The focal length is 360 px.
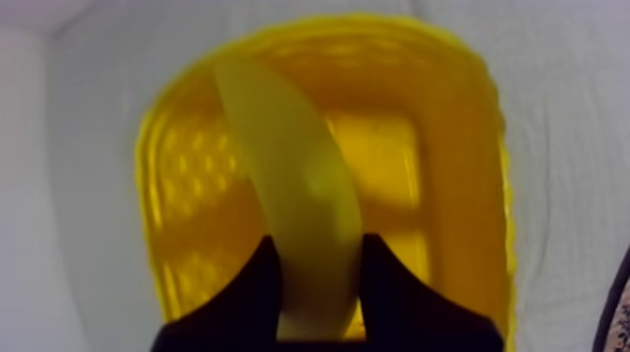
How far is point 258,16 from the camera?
289 millimetres

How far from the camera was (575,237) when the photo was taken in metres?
0.220

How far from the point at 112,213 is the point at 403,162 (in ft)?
1.019

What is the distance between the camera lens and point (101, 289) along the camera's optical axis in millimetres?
377

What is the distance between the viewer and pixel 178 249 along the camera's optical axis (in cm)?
22.7

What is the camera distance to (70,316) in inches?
15.66

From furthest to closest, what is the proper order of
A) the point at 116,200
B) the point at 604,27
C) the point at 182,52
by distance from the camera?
the point at 116,200 > the point at 182,52 > the point at 604,27

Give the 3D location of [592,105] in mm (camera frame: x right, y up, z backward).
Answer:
(209, 56, -210)

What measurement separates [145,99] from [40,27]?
0.277 meters

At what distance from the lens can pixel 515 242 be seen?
0.238 m

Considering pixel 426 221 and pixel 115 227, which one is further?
pixel 115 227

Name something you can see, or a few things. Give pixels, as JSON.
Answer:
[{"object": "banana", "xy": [300, 197]}]

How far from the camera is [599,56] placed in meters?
0.203

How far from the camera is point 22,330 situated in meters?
0.337

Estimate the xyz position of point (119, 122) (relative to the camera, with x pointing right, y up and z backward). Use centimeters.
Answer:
(-20.9, 6.1, -34.5)

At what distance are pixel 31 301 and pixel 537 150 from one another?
23.39 inches

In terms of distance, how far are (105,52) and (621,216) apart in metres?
0.527

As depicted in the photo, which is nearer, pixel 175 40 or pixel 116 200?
pixel 175 40
